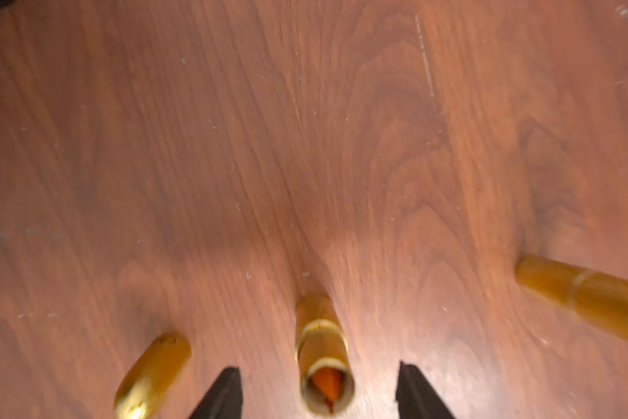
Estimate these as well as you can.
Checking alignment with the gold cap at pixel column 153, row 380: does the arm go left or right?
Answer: left
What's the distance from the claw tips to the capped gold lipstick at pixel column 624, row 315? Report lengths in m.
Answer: 0.108 meters
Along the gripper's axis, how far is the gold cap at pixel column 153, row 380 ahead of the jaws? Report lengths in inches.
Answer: 0.8 inches
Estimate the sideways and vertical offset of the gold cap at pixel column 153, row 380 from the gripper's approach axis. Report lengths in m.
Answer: 0.064 meters to the left, 0.029 meters down
